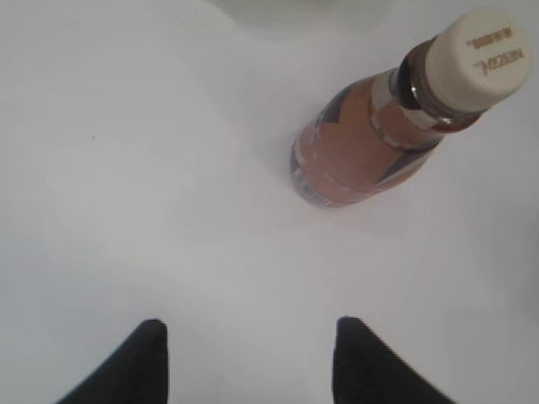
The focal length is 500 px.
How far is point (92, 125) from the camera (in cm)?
29.9
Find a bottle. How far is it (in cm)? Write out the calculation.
Position in the image: (379, 129)
Edge pixels: (385, 71), (433, 149)
Size in the image = sqrt((433 - 385)**2 + (149 - 71)**2) = 92 px
Physical size ~ 3.9 cm
Depth = focal length * physical size / size in the image = 500 * 3.9 / 92 = 21.2 cm
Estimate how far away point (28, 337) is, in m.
0.277
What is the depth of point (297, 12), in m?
0.333
